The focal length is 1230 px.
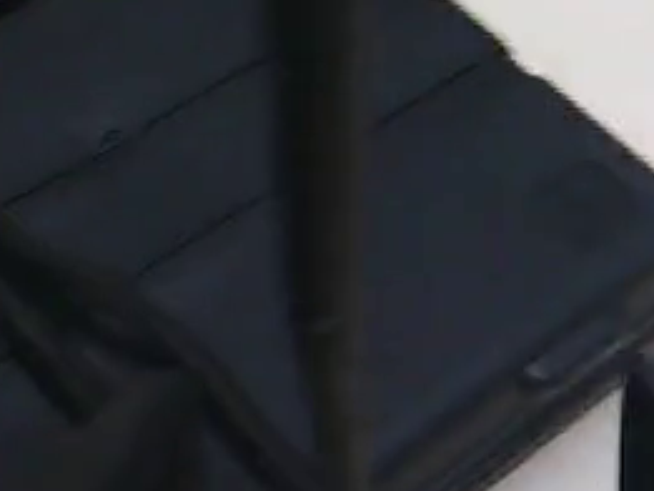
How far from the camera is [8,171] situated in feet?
0.981

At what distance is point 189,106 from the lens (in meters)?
0.305

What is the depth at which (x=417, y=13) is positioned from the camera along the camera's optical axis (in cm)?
32.2

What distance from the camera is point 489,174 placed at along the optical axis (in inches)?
11.43

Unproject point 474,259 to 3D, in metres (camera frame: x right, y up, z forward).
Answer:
(0.033, -0.003, 0.277)

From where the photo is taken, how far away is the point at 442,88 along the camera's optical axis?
306 mm

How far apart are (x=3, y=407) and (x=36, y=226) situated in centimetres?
4.5

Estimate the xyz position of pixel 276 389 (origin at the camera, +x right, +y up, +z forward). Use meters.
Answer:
(-0.010, -0.030, 0.259)

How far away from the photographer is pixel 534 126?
0.977 ft

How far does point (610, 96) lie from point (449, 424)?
0.525 feet

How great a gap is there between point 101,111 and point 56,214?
0.103 feet

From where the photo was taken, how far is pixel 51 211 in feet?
0.954

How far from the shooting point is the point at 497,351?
26.3 centimetres

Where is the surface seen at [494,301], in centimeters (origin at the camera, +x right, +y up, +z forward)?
(3.7, -1.2, 27.1)

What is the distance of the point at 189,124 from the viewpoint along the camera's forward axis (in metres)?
0.302
